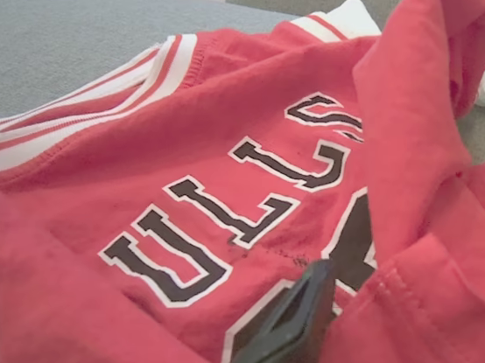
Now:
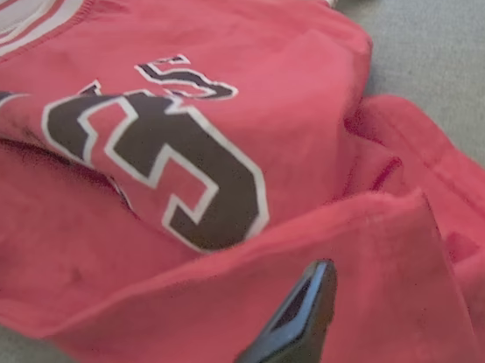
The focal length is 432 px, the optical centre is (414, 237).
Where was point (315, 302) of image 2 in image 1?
on the gripper
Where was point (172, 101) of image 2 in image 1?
moved
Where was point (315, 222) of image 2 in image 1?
moved
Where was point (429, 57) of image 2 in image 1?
out of view
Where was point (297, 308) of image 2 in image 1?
on the gripper
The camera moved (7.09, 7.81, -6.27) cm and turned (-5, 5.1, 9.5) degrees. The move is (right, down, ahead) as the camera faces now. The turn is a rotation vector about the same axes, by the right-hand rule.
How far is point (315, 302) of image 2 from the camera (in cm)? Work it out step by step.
Same point in image 1: it moves with the camera, so can't triangulate
Depth ~ 9.3 cm
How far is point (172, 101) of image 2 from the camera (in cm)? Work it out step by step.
Same point in image 1: it moved, so can't triangulate
Depth ~ 12.9 cm
